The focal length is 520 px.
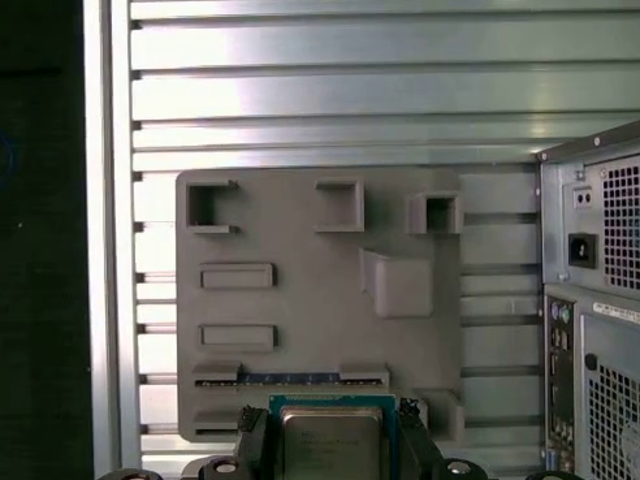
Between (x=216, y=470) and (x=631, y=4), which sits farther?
(x=631, y=4)

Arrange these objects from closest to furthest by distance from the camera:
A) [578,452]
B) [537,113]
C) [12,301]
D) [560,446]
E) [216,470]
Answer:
[216,470]
[578,452]
[560,446]
[537,113]
[12,301]

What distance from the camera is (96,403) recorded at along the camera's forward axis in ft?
1.316

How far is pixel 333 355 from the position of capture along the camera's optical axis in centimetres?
39.8

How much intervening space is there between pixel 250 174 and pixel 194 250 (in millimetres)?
72

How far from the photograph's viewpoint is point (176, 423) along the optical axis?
40.3cm

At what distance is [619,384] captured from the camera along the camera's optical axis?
30.6 cm

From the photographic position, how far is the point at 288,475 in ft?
0.486

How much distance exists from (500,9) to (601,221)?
18.4cm

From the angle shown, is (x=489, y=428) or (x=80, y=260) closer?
(x=489, y=428)

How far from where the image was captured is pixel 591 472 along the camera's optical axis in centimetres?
34.1

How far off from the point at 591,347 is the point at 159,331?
308 mm

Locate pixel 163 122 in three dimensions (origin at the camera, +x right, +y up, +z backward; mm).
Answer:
(-124, 93, -399)

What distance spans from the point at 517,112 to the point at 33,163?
3.867 ft

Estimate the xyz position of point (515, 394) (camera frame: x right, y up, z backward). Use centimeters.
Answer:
(15.3, -12.1, -40.9)

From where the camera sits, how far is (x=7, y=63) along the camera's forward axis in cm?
120.5

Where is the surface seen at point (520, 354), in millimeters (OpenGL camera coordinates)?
(157, -89, -409)

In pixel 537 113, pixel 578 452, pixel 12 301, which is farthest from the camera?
pixel 12 301

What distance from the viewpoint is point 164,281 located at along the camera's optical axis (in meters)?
0.401

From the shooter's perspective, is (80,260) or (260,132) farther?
(80,260)

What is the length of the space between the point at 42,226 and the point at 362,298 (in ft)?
3.563

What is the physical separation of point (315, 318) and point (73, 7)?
1177mm

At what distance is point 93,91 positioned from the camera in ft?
1.289
